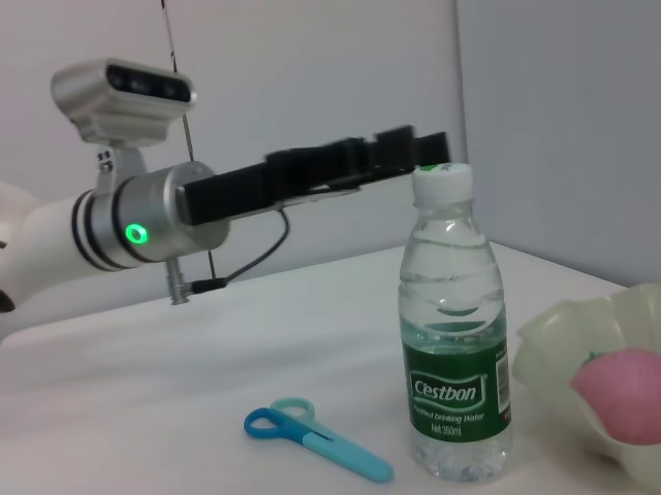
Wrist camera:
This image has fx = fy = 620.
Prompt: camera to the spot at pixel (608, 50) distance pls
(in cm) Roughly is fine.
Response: The depth is 59 centimeters.

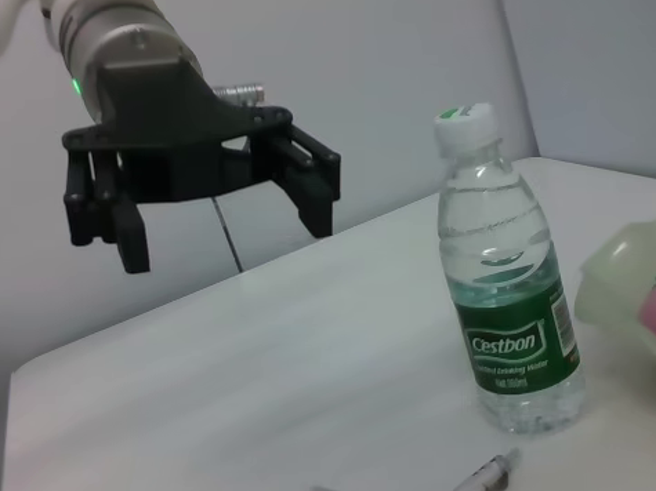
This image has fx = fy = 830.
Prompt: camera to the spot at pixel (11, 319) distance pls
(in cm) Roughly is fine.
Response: The depth is 83 centimeters.

